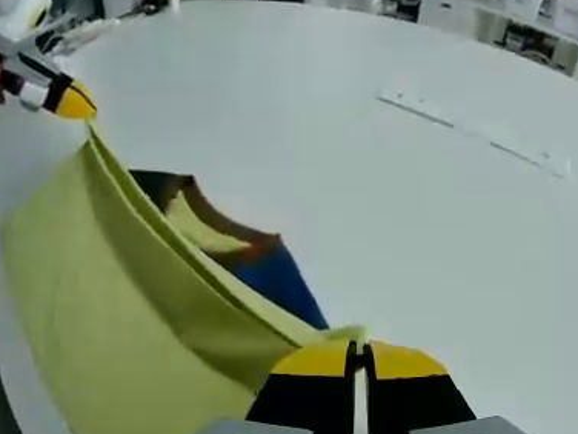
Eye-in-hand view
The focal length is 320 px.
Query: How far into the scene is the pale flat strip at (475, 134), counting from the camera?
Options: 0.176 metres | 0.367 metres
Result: 0.367 metres
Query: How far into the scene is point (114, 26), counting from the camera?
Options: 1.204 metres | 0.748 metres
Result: 1.204 metres
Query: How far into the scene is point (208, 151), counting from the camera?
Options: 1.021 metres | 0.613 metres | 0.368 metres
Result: 0.368 metres
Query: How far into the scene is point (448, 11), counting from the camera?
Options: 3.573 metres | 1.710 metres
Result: 1.710 metres
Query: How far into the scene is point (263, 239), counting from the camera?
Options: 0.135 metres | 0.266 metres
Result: 0.266 metres
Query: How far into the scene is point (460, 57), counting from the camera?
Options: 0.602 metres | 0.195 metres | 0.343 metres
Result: 0.602 metres
